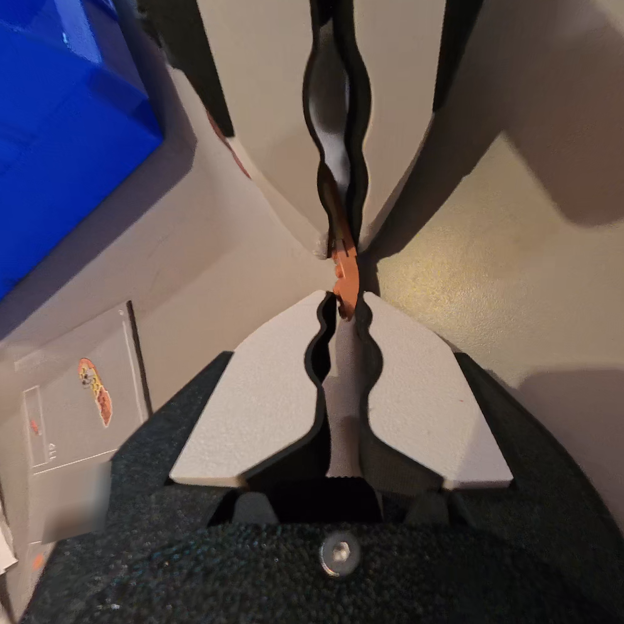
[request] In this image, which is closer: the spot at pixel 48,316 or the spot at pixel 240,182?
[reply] The spot at pixel 240,182.
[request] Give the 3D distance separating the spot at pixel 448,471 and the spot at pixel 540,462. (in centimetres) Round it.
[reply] 2 centimeters.
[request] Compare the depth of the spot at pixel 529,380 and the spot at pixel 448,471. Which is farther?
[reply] The spot at pixel 529,380.
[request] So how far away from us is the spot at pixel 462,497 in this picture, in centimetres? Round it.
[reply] 6 centimeters.
